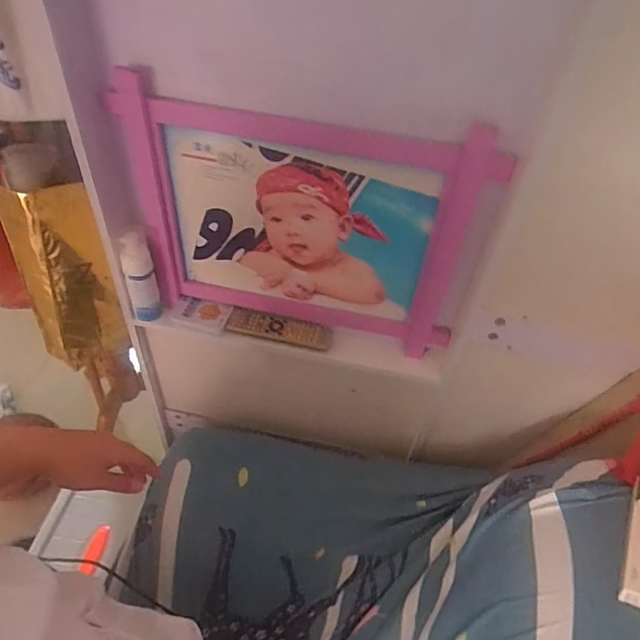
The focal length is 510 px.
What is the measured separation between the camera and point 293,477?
98.3cm

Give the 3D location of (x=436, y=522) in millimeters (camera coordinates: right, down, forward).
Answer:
(191, 331, 827)

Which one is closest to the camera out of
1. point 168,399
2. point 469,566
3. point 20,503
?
point 469,566

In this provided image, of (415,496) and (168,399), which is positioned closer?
(415,496)

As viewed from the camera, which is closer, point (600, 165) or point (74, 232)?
point (600, 165)

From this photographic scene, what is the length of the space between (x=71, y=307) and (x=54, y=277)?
7.8 cm

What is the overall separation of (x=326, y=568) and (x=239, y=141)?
0.685 meters

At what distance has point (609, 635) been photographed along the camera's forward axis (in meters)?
0.518

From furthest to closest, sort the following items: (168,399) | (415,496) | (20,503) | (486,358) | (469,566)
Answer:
(20,503), (168,399), (415,496), (486,358), (469,566)

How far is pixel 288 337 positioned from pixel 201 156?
324 millimetres

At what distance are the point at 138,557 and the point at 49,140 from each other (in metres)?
0.742

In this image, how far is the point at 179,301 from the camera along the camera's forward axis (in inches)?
35.63

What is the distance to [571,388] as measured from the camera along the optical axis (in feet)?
2.637

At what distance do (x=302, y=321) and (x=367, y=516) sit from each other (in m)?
0.363

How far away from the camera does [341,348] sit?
87.5 centimetres

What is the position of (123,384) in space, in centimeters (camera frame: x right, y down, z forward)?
(-56.2, 18.5, 144.7)

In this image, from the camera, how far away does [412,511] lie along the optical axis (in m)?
0.863

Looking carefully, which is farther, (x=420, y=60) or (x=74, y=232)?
(x=74, y=232)

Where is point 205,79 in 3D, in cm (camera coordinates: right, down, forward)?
(-16.8, -35.3, 74.3)

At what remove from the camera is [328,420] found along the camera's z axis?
105.7cm

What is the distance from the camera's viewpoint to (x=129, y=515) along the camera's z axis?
3.961ft

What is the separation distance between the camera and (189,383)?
105.0 centimetres

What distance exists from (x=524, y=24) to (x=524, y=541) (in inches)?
25.73
